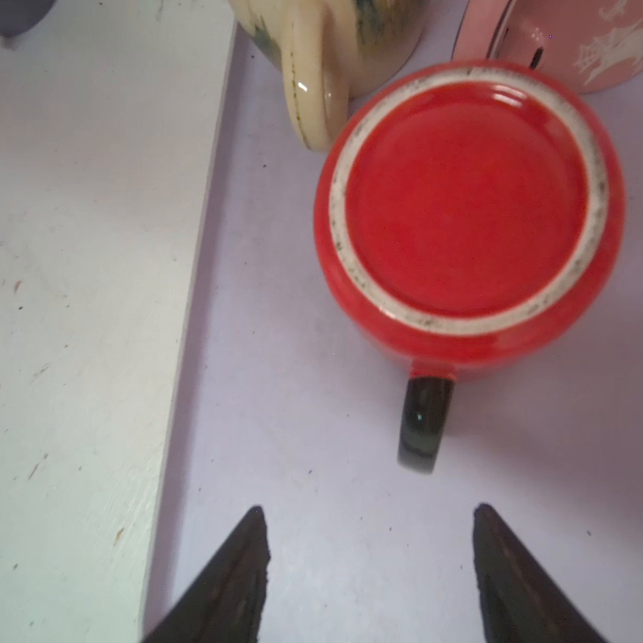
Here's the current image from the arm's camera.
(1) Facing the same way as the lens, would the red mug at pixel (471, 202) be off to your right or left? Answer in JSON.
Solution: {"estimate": "right"}
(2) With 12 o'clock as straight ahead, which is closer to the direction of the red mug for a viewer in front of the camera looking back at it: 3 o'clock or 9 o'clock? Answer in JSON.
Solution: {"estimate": "9 o'clock"}
